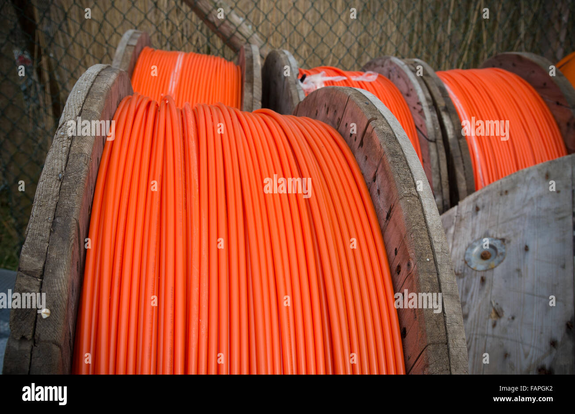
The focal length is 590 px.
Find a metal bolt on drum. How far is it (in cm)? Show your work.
Position in the image: (484, 254)
Endpoints: (465, 261), (504, 247)
Size in the image = sqrt((504 - 465)**2 + (261 - 247)**2) = 41 px
Physical size ~ 13.0 cm
Distance from the camera = focal length * physical size / size in the image = 590 * 13.0 / 41 = 187.1 cm
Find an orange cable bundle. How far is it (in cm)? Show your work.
Position in the image: (231, 250)
Endpoints: (93, 206), (392, 298)
Size in the image = sqrt((392 - 93)**2 + (298 - 206)**2) = 313 px
Physical size ~ 64.8 cm
Distance from the camera = focal length * physical size / size in the image = 590 * 64.8 / 313 = 122.1 cm
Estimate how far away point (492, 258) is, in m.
1.833
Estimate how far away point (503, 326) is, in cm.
181.4
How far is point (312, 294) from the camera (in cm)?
121.1
